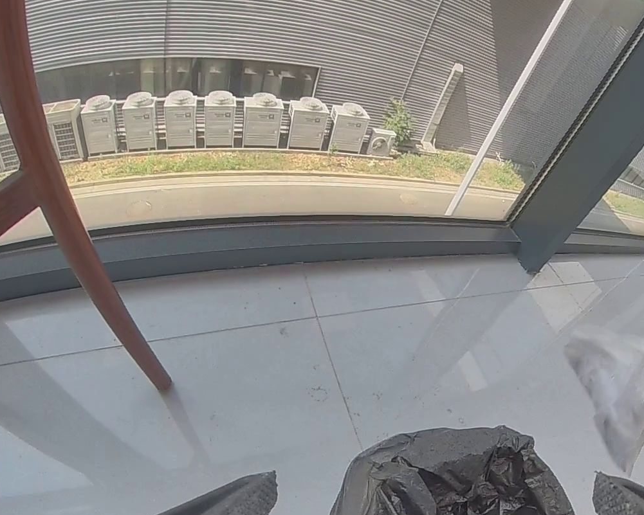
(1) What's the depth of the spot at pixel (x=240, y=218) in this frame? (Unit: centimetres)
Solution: The depth is 72.3 centimetres.
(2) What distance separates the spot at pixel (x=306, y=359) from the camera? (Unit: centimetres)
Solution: 58.2 centimetres, roughly.
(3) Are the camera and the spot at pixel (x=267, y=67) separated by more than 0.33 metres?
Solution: Yes.
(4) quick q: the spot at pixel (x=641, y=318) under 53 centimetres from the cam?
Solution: No.
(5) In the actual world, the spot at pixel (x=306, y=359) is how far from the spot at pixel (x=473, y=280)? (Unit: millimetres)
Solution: roughly 489 millimetres
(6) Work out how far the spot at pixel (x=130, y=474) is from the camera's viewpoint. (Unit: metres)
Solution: Depth: 0.409 metres.
